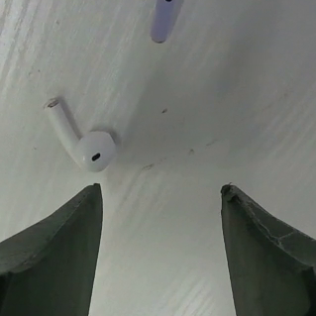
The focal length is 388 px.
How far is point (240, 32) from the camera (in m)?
0.139
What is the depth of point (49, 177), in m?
0.161
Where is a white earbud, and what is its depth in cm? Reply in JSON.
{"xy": [87, 144], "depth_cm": 15.4}
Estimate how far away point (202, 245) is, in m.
0.179
